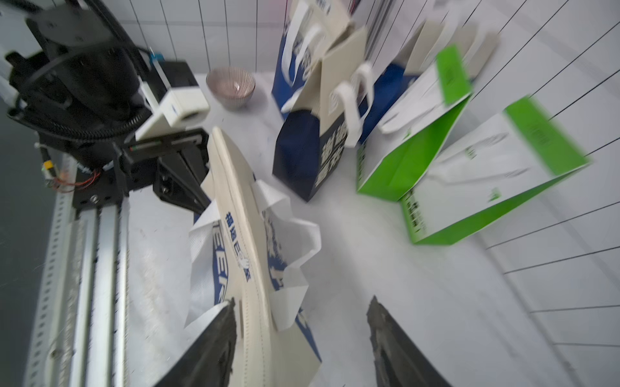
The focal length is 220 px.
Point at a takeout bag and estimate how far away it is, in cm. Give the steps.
Location: (321, 126)
Edge pixels: (298, 94), (361, 129)
Size in the image = √((361 − 298)² + (129 − 94)²) = 72 px
Real size ≈ 10.4 cm
Depth = focal length × real size / size in the image = 220 × 10.4 / 72 = 31.8 cm
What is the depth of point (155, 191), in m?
0.26
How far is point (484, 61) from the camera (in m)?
0.45
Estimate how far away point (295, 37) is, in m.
0.44
